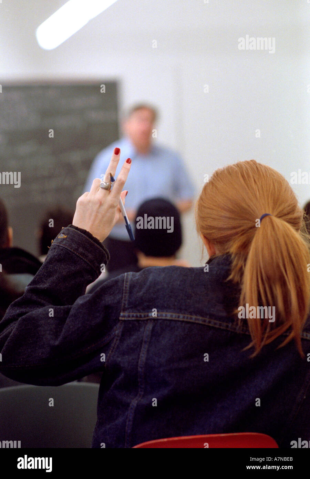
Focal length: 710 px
From the camera, how far is the red chair back at (214, 441)? Roughly is fine. Say it as you would aloud.
One hundred thirty-eight centimetres.

The blurred man at (142, 179): more than 300 centimetres from the lens or not?
Yes.

whats closer to the camera the black beanie at (158, 234) or the spot at pixel (266, 328)
The spot at pixel (266, 328).

How far does the camera sit from the spot at pixel (250, 321)? Roughly is fine. Say it as you would aloud.
One hundred forty-three centimetres.

